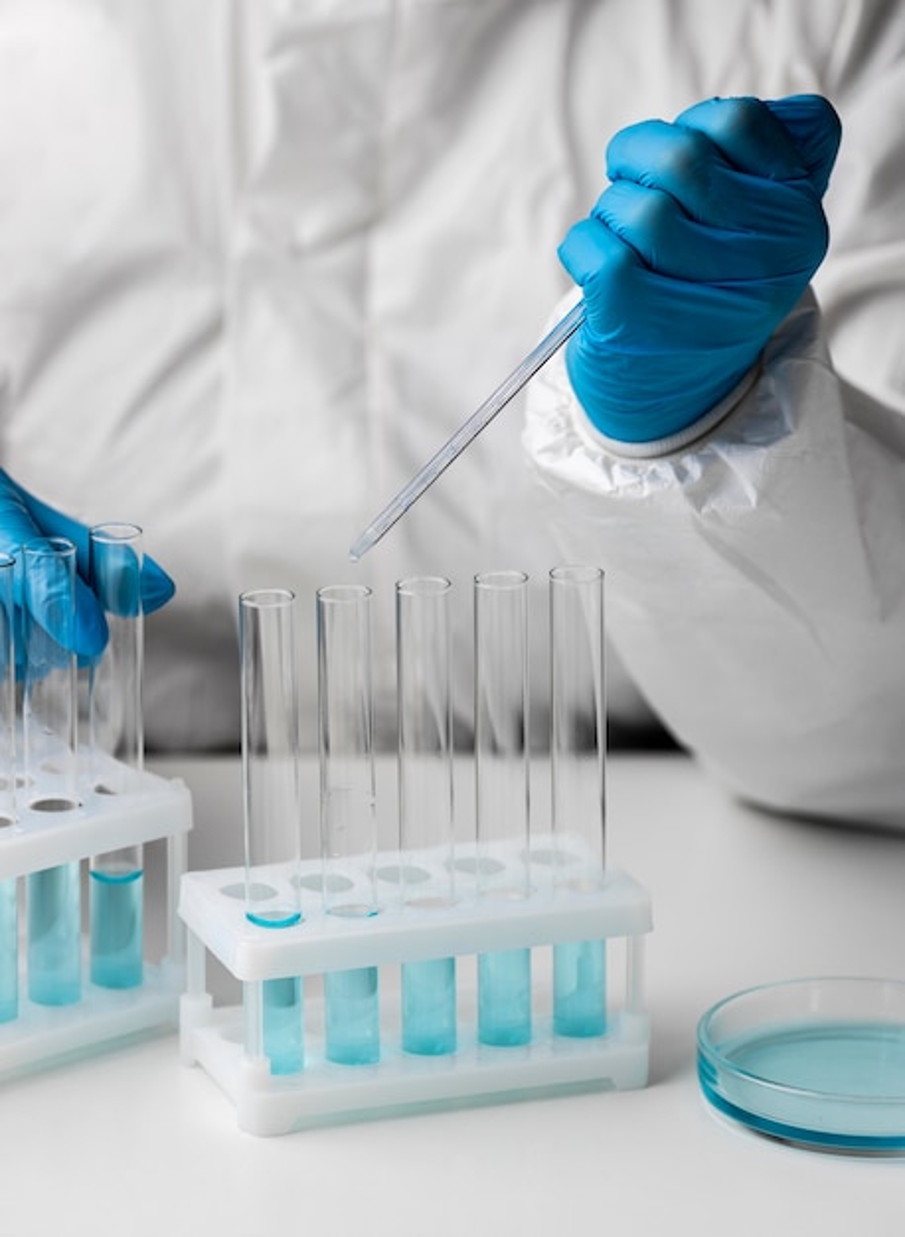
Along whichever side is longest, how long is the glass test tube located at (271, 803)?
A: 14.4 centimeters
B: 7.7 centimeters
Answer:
A
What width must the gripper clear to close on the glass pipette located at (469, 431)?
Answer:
0.6 centimeters
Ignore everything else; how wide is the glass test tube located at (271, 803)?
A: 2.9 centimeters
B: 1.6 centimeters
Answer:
B
